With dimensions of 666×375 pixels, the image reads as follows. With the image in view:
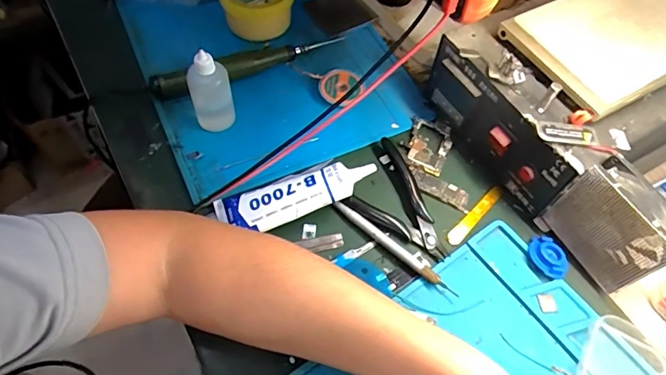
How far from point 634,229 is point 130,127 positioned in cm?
42.5

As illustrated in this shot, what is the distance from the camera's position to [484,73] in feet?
1.242

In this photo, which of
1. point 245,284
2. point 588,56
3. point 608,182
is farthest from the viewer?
point 588,56

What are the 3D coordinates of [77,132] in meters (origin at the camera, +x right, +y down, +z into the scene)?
(-0.638, -0.138, 1.154)

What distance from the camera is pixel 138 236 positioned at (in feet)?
0.976

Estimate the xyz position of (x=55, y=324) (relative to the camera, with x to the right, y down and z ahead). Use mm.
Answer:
(-150, 74, 250)

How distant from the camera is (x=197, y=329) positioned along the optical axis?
1.071 feet

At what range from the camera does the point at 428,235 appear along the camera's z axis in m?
0.389

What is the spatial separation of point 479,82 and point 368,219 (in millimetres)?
147

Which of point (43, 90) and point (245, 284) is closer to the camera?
point (245, 284)

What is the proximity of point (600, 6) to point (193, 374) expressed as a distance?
101.8 cm

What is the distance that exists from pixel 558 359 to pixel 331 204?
0.681 feet

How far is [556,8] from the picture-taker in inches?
15.68

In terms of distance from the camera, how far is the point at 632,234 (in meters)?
0.329

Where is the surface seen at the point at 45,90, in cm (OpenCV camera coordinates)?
(-59.6, -20.2, 95.8)

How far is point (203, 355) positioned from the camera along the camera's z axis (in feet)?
1.086

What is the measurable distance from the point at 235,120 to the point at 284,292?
210 mm

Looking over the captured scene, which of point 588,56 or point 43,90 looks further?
point 43,90

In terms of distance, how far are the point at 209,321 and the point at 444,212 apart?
0.716 ft

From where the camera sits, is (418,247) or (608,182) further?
(418,247)

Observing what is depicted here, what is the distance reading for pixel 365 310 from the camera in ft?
0.939

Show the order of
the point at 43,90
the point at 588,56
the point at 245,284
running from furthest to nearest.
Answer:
the point at 43,90, the point at 588,56, the point at 245,284

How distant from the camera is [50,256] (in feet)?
0.841
